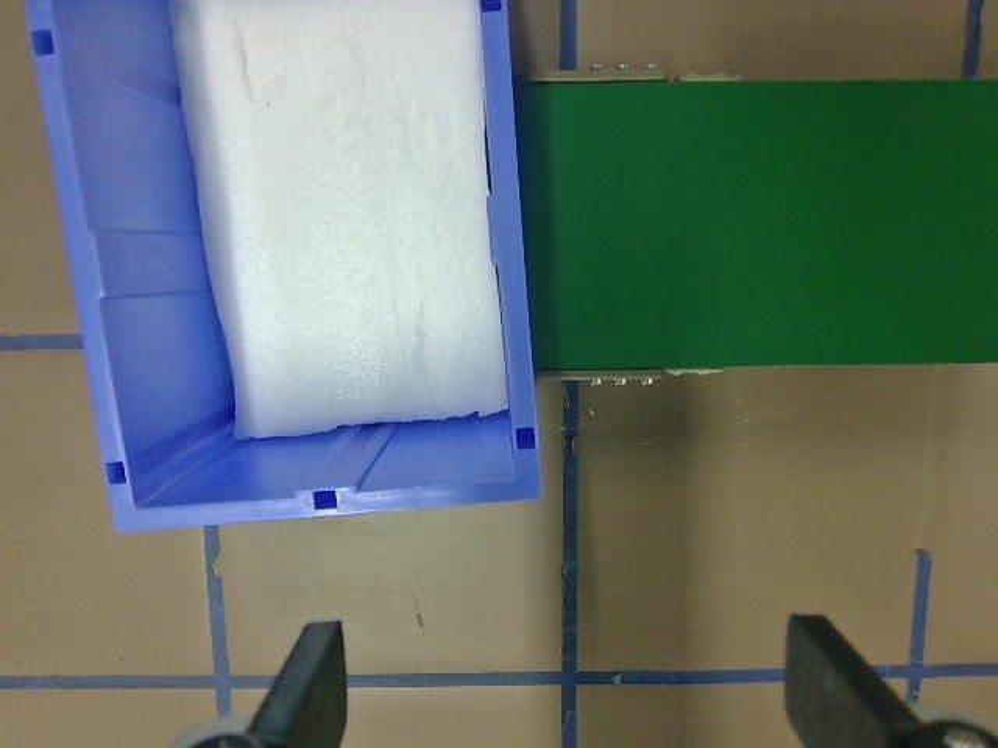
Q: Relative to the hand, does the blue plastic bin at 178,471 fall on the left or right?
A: Going by the photo, left.
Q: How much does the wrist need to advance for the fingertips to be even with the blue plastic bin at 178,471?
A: About 20.8cm.
